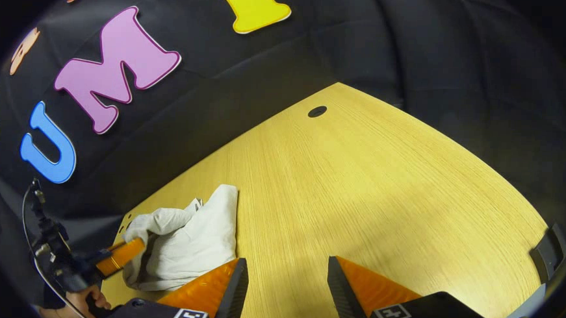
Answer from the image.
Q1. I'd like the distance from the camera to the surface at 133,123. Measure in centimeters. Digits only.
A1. 51

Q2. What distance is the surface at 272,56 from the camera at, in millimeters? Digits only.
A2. 541

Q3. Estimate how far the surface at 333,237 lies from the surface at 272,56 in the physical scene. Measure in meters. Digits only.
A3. 0.55

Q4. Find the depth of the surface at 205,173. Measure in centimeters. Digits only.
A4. 62

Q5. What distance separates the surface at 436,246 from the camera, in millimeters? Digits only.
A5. 167

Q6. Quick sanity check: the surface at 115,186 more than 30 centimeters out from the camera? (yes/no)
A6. Yes.

